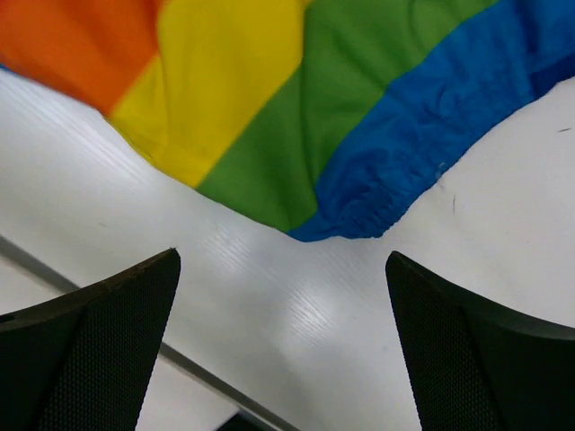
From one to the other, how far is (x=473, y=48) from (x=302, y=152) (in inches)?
5.19

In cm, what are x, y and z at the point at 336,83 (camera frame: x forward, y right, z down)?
(22.2, 2.7, -8.2)

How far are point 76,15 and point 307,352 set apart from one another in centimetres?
29.5

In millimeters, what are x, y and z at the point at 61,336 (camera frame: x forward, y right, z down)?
(75, -50, 26)

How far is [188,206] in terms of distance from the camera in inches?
9.95

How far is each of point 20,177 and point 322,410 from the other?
1.044ft

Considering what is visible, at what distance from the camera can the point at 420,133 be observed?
23.9 cm

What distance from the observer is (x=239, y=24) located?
20.9 centimetres

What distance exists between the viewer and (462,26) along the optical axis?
0.740ft

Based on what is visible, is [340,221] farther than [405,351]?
Yes

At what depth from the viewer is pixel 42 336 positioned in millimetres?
70

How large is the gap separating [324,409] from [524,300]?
214mm

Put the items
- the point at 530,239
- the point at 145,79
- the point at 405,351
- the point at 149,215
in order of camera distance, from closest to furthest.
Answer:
the point at 405,351, the point at 145,79, the point at 149,215, the point at 530,239

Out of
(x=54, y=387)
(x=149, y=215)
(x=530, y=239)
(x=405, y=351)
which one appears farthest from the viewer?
(x=530, y=239)

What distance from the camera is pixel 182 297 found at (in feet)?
0.91

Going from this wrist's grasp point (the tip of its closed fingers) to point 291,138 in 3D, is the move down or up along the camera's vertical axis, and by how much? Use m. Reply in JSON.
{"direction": "up", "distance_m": 0.069}

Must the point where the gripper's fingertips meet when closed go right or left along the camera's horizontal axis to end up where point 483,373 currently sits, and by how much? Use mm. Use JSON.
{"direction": "right", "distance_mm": 45}

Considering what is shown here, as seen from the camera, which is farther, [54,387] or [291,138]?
[291,138]

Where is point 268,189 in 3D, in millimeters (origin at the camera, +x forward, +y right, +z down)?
(245, -17, -17)

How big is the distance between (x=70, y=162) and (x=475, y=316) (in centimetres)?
25.1

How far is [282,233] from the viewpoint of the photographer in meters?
0.27

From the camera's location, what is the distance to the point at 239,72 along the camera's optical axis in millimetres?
218

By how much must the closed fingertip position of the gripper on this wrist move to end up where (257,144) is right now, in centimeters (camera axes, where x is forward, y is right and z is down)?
(8.4, -1.8, -6.5)

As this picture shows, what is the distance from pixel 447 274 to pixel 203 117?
23.4 centimetres

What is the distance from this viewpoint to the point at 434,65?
0.23 m

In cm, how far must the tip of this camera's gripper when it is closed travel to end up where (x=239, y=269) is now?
13.3

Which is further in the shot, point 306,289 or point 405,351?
point 306,289
